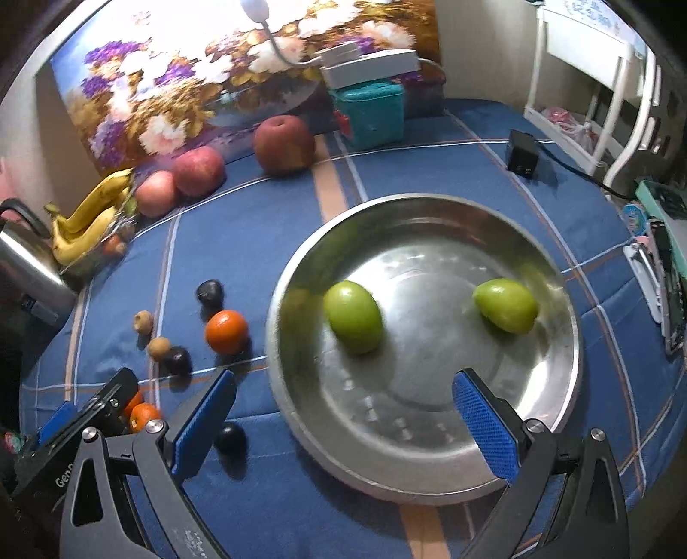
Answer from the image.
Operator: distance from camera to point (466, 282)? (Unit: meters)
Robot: 0.206 m, roughly.
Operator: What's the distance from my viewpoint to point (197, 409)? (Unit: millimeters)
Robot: Approximately 77 mm.
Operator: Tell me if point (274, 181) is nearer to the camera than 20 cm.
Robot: No
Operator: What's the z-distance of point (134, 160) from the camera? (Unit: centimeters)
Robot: 28.6 cm.
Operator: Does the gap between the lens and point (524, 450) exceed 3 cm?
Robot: Yes
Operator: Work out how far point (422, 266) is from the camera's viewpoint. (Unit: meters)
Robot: I'd estimate 0.218 m.
